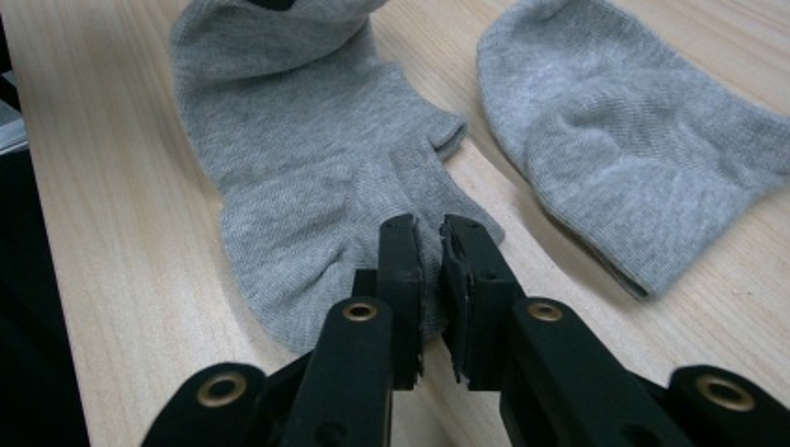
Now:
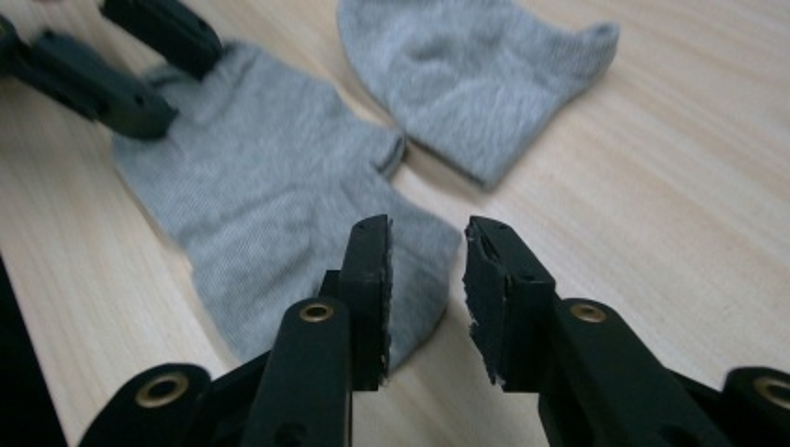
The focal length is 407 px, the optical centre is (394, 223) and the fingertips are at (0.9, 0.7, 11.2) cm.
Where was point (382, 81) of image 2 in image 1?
[522, 139]
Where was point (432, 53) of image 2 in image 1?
[593, 119]
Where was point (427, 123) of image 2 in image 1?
[582, 207]
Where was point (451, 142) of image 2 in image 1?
[613, 237]
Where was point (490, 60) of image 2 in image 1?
[662, 134]
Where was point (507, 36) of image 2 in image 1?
[686, 107]
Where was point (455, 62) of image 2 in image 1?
[619, 132]
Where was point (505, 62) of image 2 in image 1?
[681, 139]
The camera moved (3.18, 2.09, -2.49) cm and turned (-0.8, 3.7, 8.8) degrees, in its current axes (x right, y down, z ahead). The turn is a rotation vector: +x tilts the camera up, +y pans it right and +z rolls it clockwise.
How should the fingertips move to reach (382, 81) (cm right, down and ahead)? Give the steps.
Same point in image 1: (522, 139)
Lens distortion: small
With the camera's turn undone = (522, 139) rotated by (0.8, -3.7, -8.8) degrees = (480, 118)
Shift in x = 480 - 382 = 98 px
Pixels from centre = 480 - 394 = 86 px
Depth = (focal length * move right - pixels from centre * move ahead) / shift = (407 * 3.18 - 86 * (-2.49)) / 98 = (1294.26 - (-214.14)) / 98 = 1508.4 / 98 = 15.4 cm
Right of the camera = (x - centre x) * depth / focal length = (382 - 394) * 15.4 / 407 = -0.5 cm
Down from the camera = (y - centre y) * depth / focal length = (81 - 223) * 15.4 / 407 = -5.4 cm
Offset = (right, down, depth) - fingertips = (-0.5, -5.4, 15.4) - (0.9, 0.7, 11.2) = (-1.4, -6.1, 4.2) cm
Between the fingers? no
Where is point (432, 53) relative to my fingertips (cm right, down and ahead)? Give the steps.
Same point in image 1: (593, 119)
Lens distortion: small
With the camera's turn undone = (593, 119) rotated by (0.8, -3.7, -8.8) degrees = (544, 89)
Shift in x = 544 - 432 = 112 px
Pixels from centre = 544 - 394 = 150 px
Depth = (focal length * move right - pixels from centre * move ahead) / shift = (407 * 3.18 - 150 * (-2.49)) / 112 = (1294.26 - (-373.5)) / 112 = 1667.76 / 112 = 14.9 cm
Right of the camera = (x - centre x) * depth / focal length = (432 - 394) * 14.9 / 407 = 1.4 cm
Down from the camera = (y - centre y) * depth / focal length = (53 - 223) * 14.9 / 407 = -6.2 cm
Offset = (right, down, depth) - fingertips = (1.4, -6.2, 14.9) - (0.9, 0.7, 11.2) = (0.5, -6.9, 3.7) cm
Between the fingers? no
